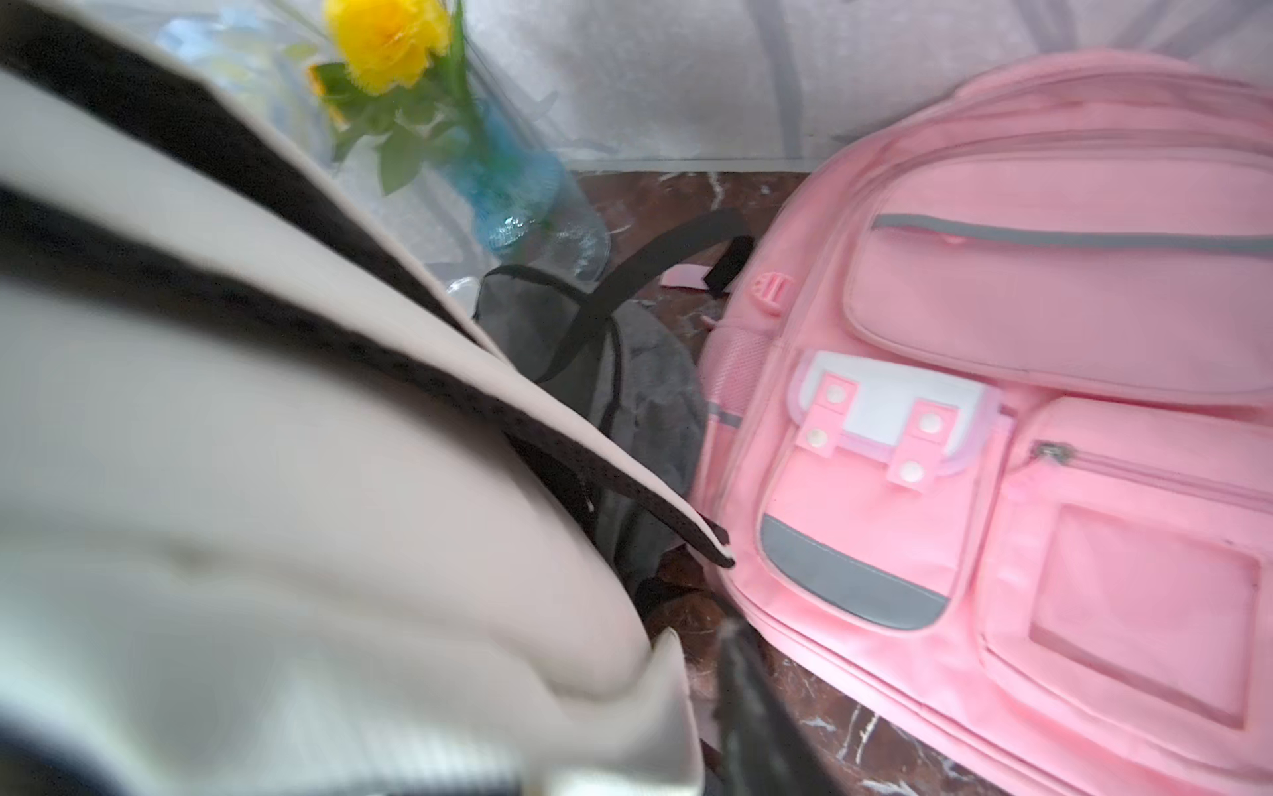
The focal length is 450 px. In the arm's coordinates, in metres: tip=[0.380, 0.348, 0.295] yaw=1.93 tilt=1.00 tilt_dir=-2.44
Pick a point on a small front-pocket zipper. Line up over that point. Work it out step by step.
Small front-pocket zipper: at (1063, 454)
Going straight down, the gripper lands at: (795, 642)
Offset right in the image ≈ 0.158 m
Offset up in the image ≈ 0.090 m
Image right, in the arm's axes = (cos(yaw), sin(yaw)) = (cos(1.93), sin(1.93)) = (-0.352, 0.936)
Image up, in the arm's axes = (-sin(yaw), cos(yaw)) = (-0.936, -0.352)
Move = offset right × image right + offset up × image up = 0.158 × (-0.352, 0.936) + 0.090 × (-0.936, -0.352) = (-0.140, 0.116) m
Goal = tip + move = (0.380, 0.348) + (-0.140, 0.116) = (0.240, 0.464) m
Distance to move = √((-0.140)² + 0.116²) = 0.182 m
Lined up before the move (within 0.02 m)? 0.182 ≥ 0.02, so no
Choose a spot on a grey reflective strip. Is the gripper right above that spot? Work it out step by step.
Grey reflective strip: at (882, 598)
Going straight down, the gripper lands at: (795, 642)
Offset right in the image ≈ 0.053 m
Offset up in the image ≈ 0.023 m
Image right, in the arm's axes = (cos(yaw), sin(yaw)) = (cos(1.93), sin(1.93)) = (-0.352, 0.936)
Image up, in the arm's axes = (-sin(yaw), cos(yaw)) = (-0.936, -0.352)
Move = offset right × image right + offset up × image up = 0.053 × (-0.352, 0.936) + 0.023 × (-0.936, -0.352) = (-0.040, 0.042) m
Goal = tip + move = (0.380, 0.348) + (-0.040, 0.042) = (0.340, 0.390) m
Distance to move = √((-0.040)² + 0.042²) = 0.058 m
Lined up (within 0.02 m)? 0.058 ≥ 0.02, so no
